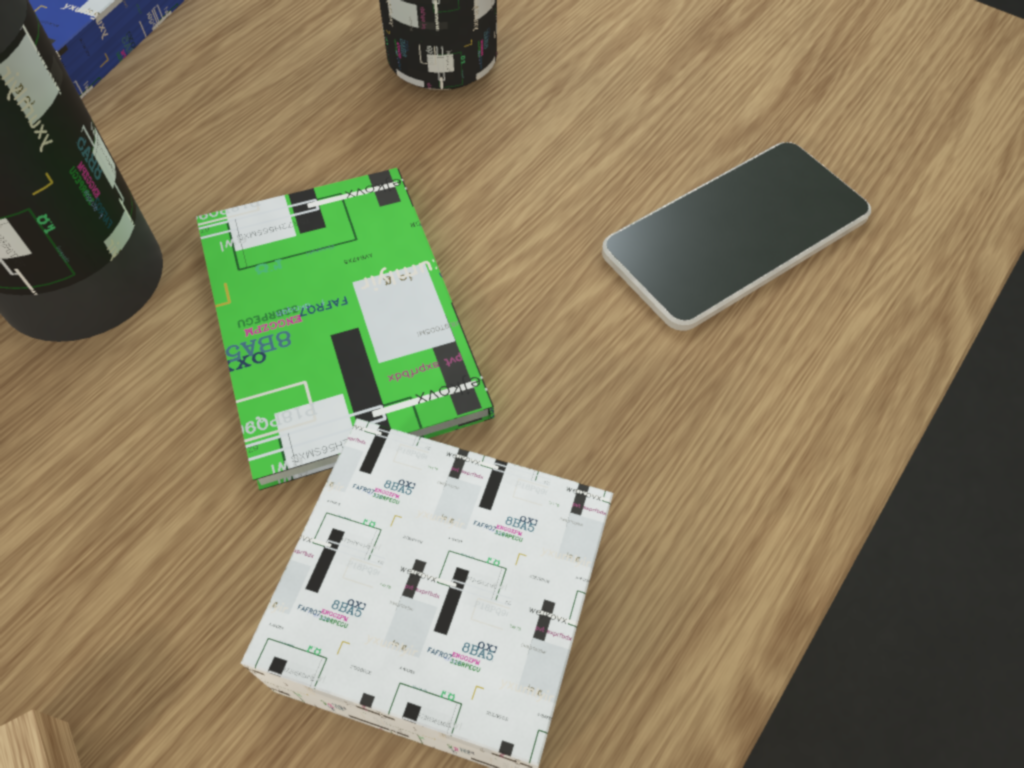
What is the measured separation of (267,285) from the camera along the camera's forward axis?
43.8 centimetres

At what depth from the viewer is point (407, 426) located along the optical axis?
0.395 meters

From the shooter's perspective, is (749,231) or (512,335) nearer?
(512,335)

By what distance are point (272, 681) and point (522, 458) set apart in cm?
15.0

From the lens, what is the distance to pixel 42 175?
355 mm

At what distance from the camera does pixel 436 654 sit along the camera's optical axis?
30.0cm

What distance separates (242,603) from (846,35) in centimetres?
53.1

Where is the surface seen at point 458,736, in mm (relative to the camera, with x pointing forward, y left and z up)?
(286, 19, -122)

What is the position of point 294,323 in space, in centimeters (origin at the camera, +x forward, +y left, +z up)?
(42.5, 11.2, 3.1)

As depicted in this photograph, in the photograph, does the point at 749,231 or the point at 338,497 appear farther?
the point at 749,231

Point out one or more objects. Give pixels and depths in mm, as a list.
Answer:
- box (434, 596): 311 mm
- book (336, 324): 425 mm

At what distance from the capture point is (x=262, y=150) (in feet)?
1.667

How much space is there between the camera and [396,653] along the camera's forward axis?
11.80 inches

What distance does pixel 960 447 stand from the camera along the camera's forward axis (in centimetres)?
111.2

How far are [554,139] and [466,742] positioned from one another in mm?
362

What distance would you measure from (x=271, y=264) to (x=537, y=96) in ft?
0.694

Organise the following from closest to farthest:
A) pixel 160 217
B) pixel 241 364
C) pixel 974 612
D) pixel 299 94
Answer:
pixel 241 364 → pixel 160 217 → pixel 299 94 → pixel 974 612

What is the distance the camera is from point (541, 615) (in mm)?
308
